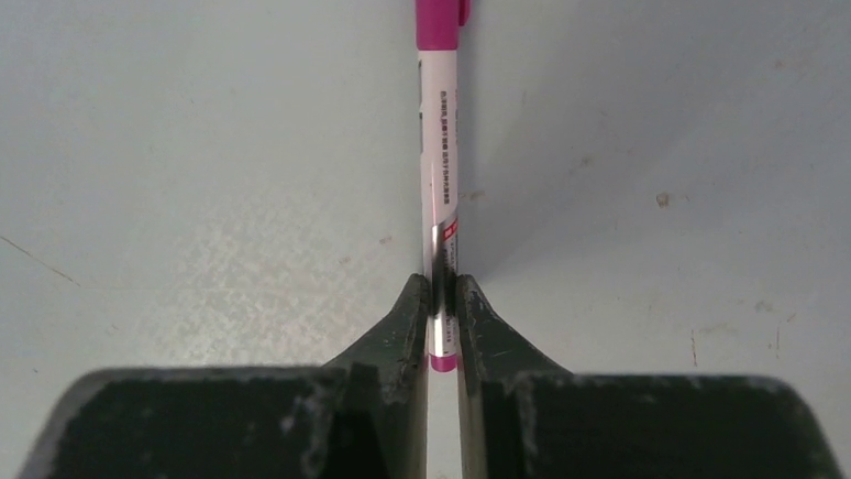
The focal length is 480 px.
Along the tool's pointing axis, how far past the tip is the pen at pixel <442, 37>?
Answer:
around 3.1 centimetres
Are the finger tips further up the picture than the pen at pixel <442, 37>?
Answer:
no
